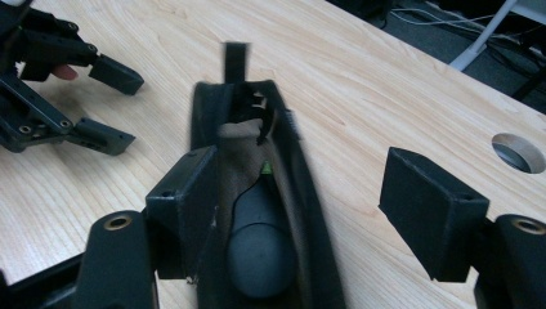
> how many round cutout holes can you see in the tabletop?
Just one
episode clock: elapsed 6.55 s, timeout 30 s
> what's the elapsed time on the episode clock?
The elapsed time is 6.55 s.
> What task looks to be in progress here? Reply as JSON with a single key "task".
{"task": "handling an open dark pouch with a black object inside"}
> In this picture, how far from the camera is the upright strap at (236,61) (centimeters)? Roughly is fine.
19
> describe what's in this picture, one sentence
Black gripper jaws reach over a light wood-grain table toward an open dark pouch holding a black rounded object, with another black gripper at the upper left.
